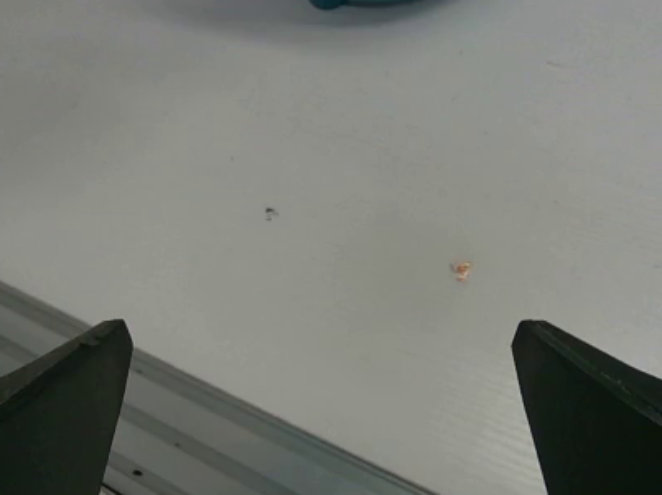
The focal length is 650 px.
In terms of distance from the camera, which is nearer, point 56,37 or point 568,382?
point 568,382

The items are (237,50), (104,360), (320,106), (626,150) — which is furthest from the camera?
(237,50)

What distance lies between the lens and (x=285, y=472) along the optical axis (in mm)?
360

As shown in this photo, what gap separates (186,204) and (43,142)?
0.149 m

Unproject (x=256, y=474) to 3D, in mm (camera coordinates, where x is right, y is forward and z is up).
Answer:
(-42, 365, -127)

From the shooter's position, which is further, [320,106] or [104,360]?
[320,106]

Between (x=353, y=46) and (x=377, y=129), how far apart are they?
7.2 centimetres

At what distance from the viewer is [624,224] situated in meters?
0.359

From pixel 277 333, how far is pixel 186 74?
8.64 inches

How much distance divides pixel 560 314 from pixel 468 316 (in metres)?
0.049

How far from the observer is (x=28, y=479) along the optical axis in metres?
0.100

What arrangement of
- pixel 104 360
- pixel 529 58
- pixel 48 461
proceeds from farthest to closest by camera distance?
pixel 529 58, pixel 104 360, pixel 48 461

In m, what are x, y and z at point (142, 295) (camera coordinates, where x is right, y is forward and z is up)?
(-0.124, 0.426, -0.031)

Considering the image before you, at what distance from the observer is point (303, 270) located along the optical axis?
40.1 centimetres

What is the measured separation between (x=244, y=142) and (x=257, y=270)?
3.82 inches

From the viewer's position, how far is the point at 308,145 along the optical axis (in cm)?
43.4

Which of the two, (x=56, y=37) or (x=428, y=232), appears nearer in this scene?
(x=428, y=232)

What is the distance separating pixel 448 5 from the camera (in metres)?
0.445

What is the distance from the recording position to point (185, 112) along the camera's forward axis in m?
0.473

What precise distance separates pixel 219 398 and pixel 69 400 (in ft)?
0.911

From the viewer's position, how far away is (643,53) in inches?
15.46

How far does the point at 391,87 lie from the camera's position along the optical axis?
0.433m

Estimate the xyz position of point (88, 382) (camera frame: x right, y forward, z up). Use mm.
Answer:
(-47, 125, -26)
